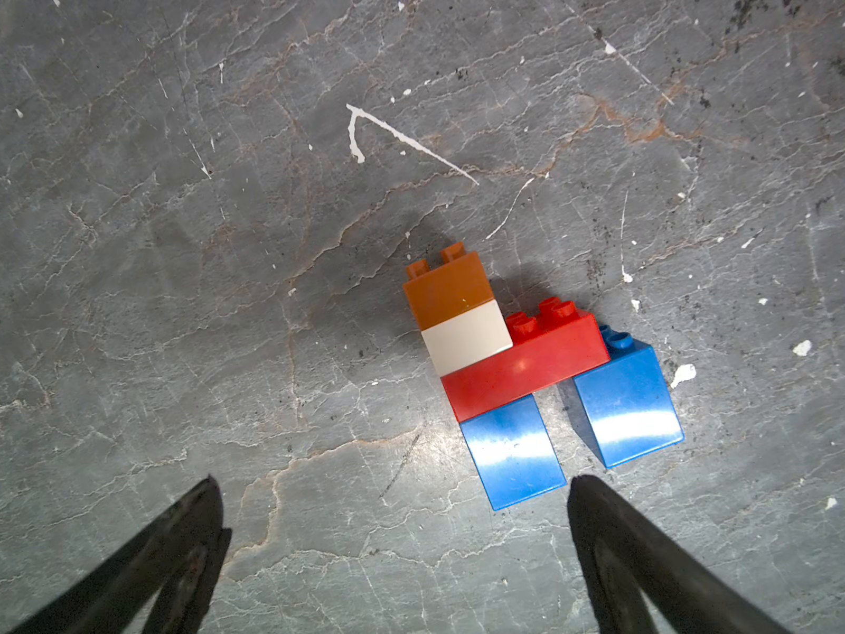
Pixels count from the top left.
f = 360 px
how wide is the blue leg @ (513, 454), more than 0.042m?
no
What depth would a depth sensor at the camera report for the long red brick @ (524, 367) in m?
0.138
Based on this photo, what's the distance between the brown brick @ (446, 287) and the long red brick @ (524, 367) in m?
0.042
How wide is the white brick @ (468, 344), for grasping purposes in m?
0.019
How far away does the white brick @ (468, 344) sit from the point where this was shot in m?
0.138
